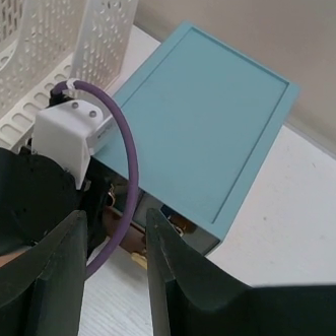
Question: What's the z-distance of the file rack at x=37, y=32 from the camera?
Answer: From where the picture was taken, the file rack at x=37, y=32 is about 496 mm away.

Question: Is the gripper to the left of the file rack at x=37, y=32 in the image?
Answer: no

